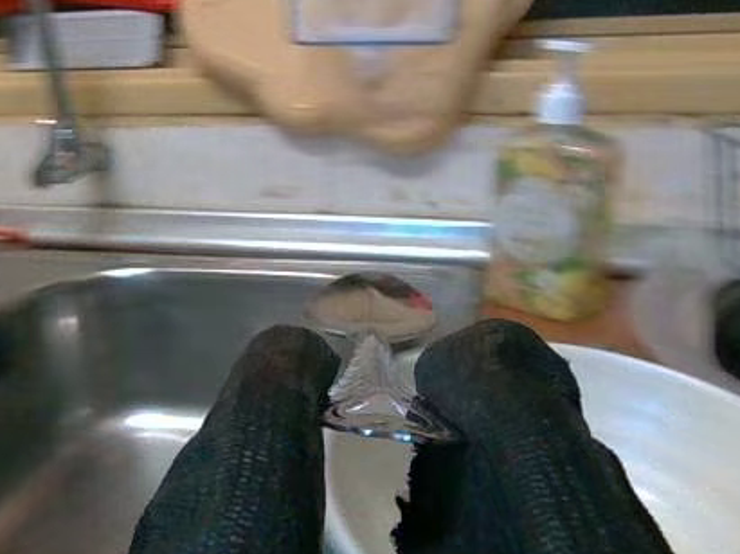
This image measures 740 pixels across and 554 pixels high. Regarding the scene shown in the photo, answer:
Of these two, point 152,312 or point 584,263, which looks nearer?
point 584,263

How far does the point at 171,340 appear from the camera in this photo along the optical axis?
619 mm

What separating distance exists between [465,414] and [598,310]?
466mm

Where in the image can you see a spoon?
(371, 326)

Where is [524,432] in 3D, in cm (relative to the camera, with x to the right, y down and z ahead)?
(1.5, 1.5, 7.1)

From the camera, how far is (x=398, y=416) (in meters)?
0.091

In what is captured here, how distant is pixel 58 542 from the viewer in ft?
1.704

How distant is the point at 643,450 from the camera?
27.4 centimetres

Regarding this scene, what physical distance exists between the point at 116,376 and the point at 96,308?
0.064m

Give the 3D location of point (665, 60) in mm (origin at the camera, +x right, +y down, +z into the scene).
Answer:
(233, -173, 592)

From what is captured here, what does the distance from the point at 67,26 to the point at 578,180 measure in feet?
1.709

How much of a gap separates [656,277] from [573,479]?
496 mm

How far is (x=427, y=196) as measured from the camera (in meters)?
0.644

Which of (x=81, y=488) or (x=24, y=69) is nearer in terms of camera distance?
(x=81, y=488)

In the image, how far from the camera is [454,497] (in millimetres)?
77

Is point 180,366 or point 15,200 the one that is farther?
point 15,200

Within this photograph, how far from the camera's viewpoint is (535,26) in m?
0.636

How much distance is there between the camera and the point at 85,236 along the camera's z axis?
68.3cm
